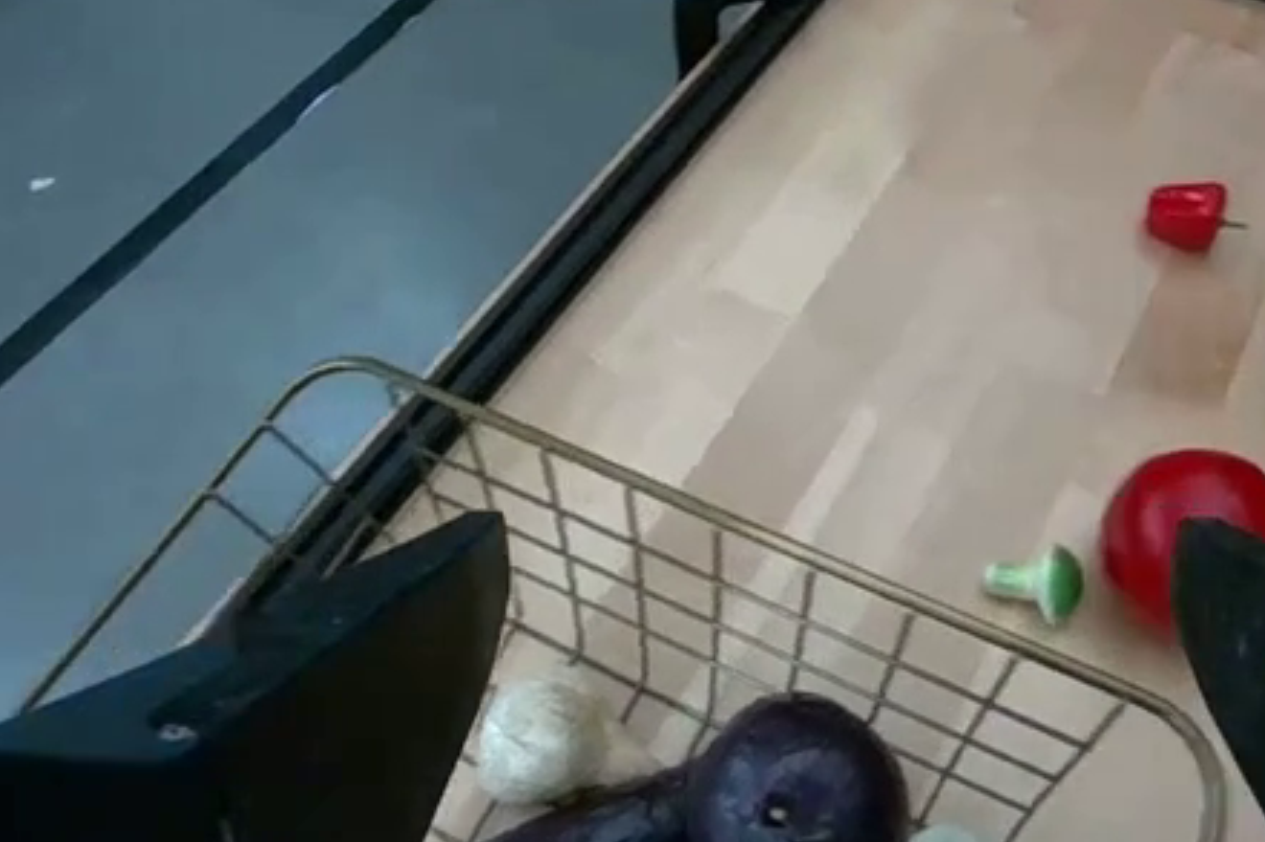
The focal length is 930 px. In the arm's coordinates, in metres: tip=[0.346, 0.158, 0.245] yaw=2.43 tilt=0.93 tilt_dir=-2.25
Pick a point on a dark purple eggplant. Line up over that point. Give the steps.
Dark purple eggplant: pixel (797, 797)
Going straight down, the gripper lands at: (832, 816)
Offset right in the picture ≈ -0.010 m
Offset up in the picture ≈ 0.005 m
Picture right, in the arm's axes = (cos(yaw), sin(yaw)) = (cos(2.43), sin(2.43)) = (-0.757, 0.653)
Picture up, in the arm's axes = (-sin(yaw), cos(yaw)) = (-0.653, -0.757)
Move = offset right · picture right + offset up · picture up = -0.010 · (-0.757, 0.653) + 0.005 · (-0.653, -0.757) = (0.004, -0.010) m
Target = tip + move = (0.346, 0.158) + (0.004, -0.010) = (0.350, 0.148) m
Distance to move = √(0.004² + (-0.010)²) = 0.011 m
Lined up already (within 0.02 m)? 0.011 < 0.02, so yes
